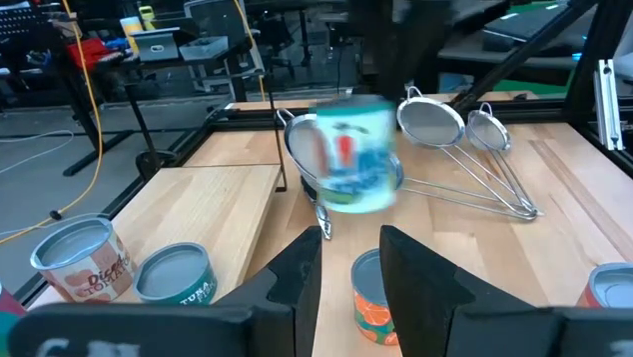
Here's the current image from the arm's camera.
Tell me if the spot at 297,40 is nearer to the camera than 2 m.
No
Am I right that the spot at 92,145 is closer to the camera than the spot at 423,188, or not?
No
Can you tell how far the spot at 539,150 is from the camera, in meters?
I'd say 0.53 m.
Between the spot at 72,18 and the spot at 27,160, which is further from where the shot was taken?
The spot at 27,160, it's more distant.
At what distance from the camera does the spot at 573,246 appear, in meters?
Roughly 0.36 m.
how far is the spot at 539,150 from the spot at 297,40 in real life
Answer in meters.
3.26 m
